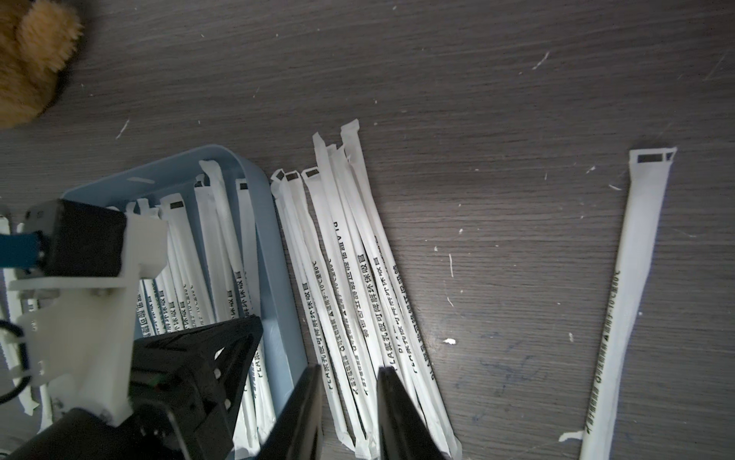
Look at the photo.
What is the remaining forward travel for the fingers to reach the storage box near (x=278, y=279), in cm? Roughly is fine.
10 centimeters

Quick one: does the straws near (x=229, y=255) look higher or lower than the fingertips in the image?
higher

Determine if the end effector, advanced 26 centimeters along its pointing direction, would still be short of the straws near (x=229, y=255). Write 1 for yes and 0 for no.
0

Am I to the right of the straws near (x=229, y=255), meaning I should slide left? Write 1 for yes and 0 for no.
1

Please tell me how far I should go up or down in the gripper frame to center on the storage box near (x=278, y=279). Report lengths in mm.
34 millimeters down

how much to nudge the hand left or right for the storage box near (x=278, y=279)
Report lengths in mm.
63 millimeters left

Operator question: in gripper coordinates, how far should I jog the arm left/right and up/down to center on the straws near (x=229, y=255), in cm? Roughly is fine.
12 centimeters left, 3 centimeters down

